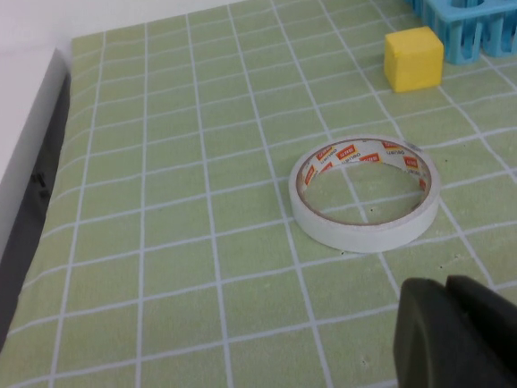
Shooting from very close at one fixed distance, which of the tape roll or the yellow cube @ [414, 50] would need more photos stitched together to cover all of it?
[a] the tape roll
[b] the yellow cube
a
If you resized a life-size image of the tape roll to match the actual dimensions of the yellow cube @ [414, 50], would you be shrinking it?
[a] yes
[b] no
a
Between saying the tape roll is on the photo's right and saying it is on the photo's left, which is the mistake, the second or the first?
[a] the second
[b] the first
a
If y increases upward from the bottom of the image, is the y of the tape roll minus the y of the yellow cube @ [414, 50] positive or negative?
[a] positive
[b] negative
b
